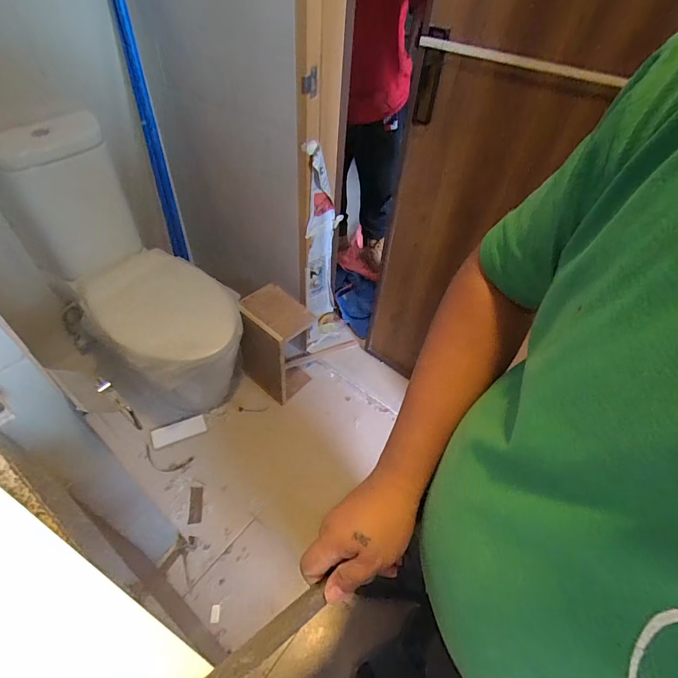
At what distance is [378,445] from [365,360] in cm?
37.1

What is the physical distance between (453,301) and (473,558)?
0.742 ft

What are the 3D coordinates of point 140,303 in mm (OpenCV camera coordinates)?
(-619, -110, 1231)

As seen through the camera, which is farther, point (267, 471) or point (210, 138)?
point (267, 471)

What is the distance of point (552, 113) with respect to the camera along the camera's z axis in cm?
77.5

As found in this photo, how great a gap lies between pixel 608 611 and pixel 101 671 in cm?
36.9

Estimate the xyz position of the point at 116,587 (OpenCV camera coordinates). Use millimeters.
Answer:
(-194, 217, 344)

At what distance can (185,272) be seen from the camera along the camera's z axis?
1.33 metres

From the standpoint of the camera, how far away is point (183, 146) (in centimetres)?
130.0

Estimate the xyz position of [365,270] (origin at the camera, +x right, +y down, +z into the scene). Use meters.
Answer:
(0.139, -0.365, 2.091)

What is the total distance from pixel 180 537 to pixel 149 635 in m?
0.99

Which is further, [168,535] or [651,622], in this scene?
[168,535]

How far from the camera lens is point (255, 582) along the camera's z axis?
116.3 centimetres

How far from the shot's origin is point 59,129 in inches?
47.79

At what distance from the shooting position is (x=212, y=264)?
5.686 feet

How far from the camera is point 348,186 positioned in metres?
2.12

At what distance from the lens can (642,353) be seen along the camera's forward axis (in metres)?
0.17

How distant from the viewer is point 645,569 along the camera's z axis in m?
0.17

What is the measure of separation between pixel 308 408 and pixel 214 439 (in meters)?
0.37

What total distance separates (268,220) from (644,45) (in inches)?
46.67

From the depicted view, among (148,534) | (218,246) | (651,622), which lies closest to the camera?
(651,622)

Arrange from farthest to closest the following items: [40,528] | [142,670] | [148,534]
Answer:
1. [148,534]
2. [40,528]
3. [142,670]
